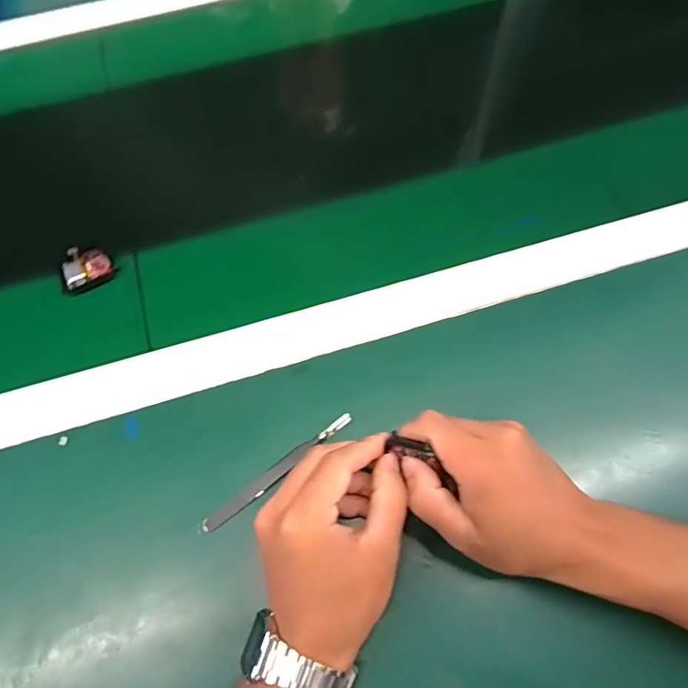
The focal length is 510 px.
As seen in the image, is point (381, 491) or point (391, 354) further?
point (391, 354)

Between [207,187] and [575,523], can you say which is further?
[207,187]

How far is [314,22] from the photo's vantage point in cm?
92.0

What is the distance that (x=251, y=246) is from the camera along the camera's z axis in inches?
33.56

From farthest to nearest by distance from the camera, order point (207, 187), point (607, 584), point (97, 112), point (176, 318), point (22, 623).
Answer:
1. point (207, 187)
2. point (97, 112)
3. point (176, 318)
4. point (22, 623)
5. point (607, 584)

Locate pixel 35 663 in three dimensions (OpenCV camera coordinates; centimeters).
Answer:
(-18.6, 19.3, 30.7)

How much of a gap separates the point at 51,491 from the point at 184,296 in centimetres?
54.2

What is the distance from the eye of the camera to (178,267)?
32.92 inches

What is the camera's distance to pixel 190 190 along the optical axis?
1213mm

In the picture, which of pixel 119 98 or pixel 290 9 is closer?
pixel 290 9

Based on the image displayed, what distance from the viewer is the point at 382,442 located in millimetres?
304

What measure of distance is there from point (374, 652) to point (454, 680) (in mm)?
49

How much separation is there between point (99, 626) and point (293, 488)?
0.16 meters

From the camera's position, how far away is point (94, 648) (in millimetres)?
310

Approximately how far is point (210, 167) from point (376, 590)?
1.11m

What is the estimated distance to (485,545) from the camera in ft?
0.91

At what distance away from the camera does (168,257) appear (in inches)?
32.70

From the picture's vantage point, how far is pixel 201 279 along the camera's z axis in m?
0.85

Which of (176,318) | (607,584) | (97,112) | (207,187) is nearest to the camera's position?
(607,584)

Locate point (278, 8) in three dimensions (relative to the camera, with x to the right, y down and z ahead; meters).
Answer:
(-0.112, -0.572, 0.869)

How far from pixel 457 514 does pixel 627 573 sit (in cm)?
9.4

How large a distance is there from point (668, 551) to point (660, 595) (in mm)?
24

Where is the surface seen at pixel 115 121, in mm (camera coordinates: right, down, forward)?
(-494, -480, 1101)
